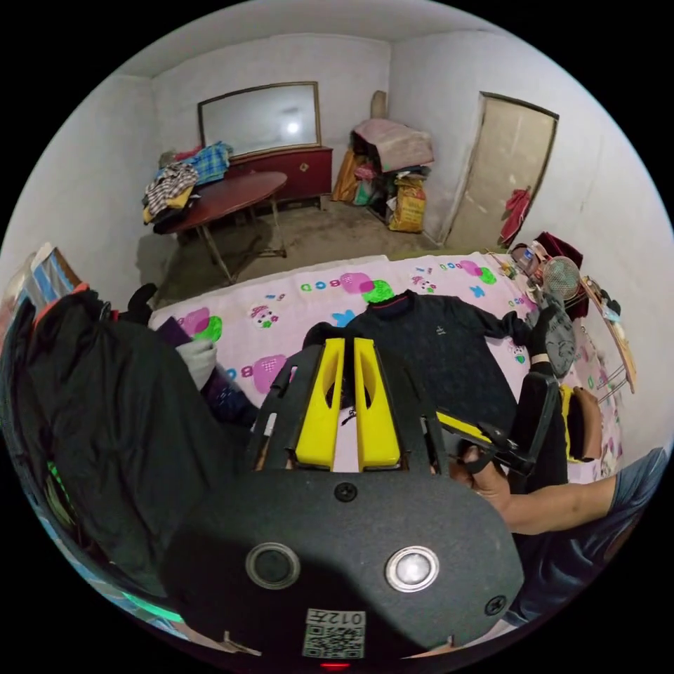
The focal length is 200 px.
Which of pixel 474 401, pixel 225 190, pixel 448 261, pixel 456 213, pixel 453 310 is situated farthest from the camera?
pixel 456 213

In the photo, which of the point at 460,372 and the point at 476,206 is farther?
the point at 476,206

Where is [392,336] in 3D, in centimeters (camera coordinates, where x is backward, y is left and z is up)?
(-75.8, -20.4, 2.7)

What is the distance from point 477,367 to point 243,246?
288.5cm

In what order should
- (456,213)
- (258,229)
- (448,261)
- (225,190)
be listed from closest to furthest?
(448,261), (225,190), (456,213), (258,229)

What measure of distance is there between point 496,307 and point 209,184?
3412mm

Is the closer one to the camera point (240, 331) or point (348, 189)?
point (240, 331)

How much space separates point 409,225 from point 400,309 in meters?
2.44

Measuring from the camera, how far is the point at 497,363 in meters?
0.72

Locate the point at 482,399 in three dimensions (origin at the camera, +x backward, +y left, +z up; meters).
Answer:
(-0.642, -0.560, -0.219)

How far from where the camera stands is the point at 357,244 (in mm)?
2421

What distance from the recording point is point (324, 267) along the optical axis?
3.057ft

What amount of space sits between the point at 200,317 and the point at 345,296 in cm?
69.6

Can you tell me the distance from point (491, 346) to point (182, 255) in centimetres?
376.5

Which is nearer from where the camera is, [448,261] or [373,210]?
[448,261]

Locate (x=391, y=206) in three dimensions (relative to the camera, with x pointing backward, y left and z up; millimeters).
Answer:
(-2492, -759, 2035)

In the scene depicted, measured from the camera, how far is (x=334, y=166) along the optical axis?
8.623ft

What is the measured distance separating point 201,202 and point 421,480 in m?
2.40

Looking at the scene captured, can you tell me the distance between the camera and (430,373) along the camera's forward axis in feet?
2.25

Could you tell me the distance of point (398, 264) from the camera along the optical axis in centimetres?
98.8

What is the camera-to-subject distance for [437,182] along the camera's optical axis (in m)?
2.00

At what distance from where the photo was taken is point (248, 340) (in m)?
0.75

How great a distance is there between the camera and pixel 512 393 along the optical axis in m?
0.66
